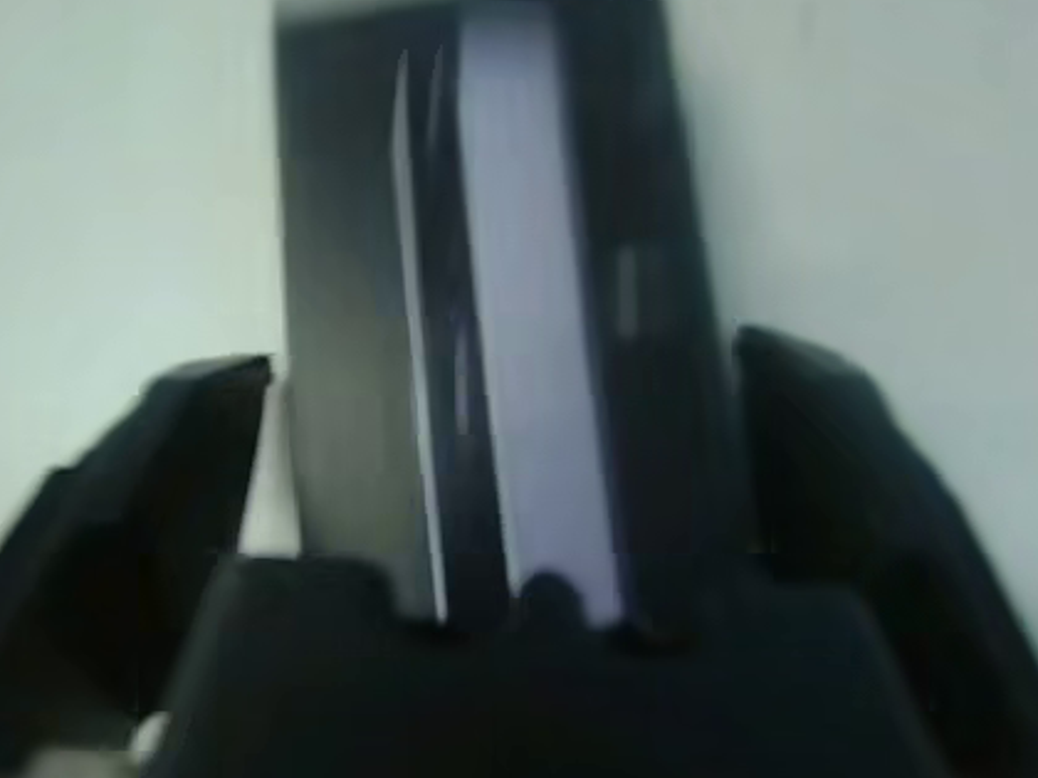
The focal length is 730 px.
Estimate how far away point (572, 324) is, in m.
0.099
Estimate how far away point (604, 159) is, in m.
0.102
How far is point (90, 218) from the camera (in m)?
0.139
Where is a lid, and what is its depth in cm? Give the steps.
Position in the image: (535, 287)
Endpoints: (287, 335), (707, 281)
Size in the image = √((707 − 287)² + (335 − 281)²) = 423 px
Real size ≈ 5.9 cm
Distance from the camera = focal length × real size ÷ size in the image = 730 × 5.9 ÷ 423 = 10.2 cm
